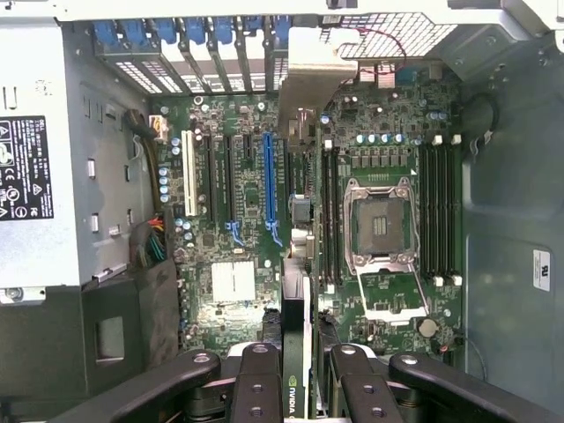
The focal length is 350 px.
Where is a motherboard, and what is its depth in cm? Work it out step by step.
Position in the image: (239, 291)
Opposite edges: (174, 234), (460, 208)
Apparent size = sqrt((460 - 174)^2 + (234 - 208)^2) = 287 px
Actual size ≈ 30.6 cm
Distance from the camera = focal length * actual size / apparent size = 350 * 30.6 / 287 = 37.3 cm
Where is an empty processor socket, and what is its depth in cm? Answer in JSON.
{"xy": [378, 220], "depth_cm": 37.0}
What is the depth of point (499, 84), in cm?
30.3
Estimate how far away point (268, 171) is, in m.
0.36
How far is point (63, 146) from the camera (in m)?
0.22
